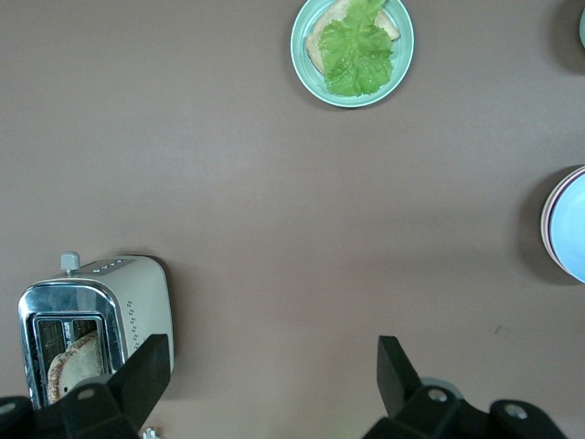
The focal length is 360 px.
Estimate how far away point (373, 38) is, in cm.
55.2
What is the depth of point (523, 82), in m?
0.582
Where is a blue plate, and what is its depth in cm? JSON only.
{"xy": [568, 217], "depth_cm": 57.1}
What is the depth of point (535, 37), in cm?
57.3
